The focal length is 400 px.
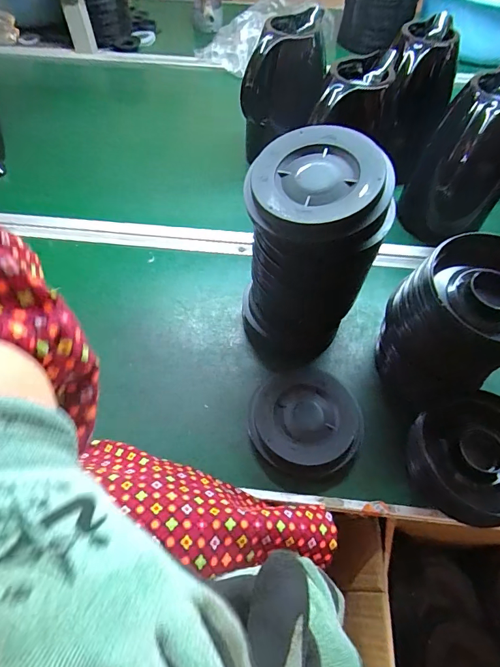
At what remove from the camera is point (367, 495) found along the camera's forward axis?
1.346ft

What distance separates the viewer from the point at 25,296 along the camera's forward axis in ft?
0.632

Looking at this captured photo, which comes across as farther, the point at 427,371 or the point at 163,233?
the point at 163,233

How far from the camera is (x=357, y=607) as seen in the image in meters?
0.403

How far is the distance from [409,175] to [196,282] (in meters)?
0.367

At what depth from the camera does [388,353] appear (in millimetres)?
475

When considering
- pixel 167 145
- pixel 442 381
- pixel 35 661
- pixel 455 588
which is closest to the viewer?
pixel 35 661

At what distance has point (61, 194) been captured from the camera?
1007 mm

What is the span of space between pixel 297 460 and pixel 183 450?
12.5cm

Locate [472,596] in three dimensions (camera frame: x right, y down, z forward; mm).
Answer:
(320, 379, 574)

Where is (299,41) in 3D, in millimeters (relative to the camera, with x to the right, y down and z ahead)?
(70, -417, 569)

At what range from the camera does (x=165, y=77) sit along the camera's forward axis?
87.2cm

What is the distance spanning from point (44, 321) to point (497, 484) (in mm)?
406

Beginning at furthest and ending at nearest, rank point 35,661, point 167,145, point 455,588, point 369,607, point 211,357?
point 167,145
point 455,588
point 211,357
point 369,607
point 35,661

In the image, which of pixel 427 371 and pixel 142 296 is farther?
pixel 142 296

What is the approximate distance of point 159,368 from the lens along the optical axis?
0.484 meters

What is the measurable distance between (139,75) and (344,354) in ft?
2.533

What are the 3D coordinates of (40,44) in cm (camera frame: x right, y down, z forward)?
(-47.5, -65.6, 90.4)

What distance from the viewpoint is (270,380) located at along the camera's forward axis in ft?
1.521

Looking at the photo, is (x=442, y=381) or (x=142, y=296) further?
(x=142, y=296)

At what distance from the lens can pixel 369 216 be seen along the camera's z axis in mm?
311

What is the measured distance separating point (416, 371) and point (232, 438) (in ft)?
0.736

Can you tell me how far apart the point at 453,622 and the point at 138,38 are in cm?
126.0
